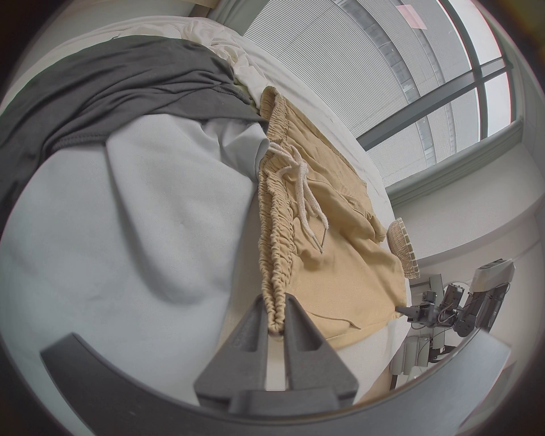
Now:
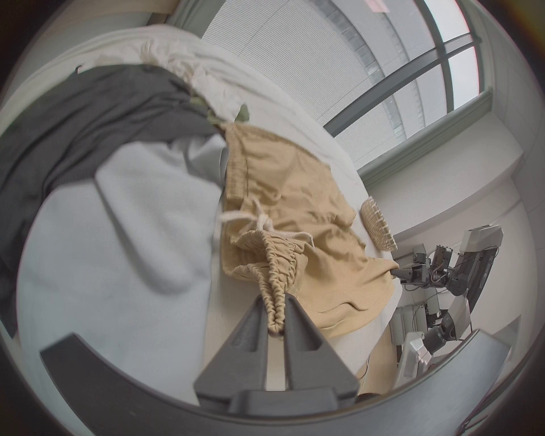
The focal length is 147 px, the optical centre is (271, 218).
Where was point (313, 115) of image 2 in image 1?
[347, 125]
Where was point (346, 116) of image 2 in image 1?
[380, 130]
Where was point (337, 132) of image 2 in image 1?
[368, 147]
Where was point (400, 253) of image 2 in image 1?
[416, 281]
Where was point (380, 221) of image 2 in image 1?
[408, 245]
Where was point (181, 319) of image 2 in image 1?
[185, 337]
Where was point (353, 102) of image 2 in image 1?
[388, 117]
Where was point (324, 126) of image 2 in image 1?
[357, 139]
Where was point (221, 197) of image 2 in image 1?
[254, 195]
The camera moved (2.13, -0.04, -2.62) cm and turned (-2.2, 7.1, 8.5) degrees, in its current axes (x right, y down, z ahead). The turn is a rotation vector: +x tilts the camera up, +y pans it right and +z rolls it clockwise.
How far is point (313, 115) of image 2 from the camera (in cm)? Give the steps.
Match in image 1: (347, 125)
Lens distortion: too large to triangulate
Depth by eye ≈ 117.4 cm
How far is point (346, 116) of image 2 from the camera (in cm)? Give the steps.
Match in image 1: (380, 130)
Lens distortion: too large to triangulate
Depth by eye ≈ 111.7 cm
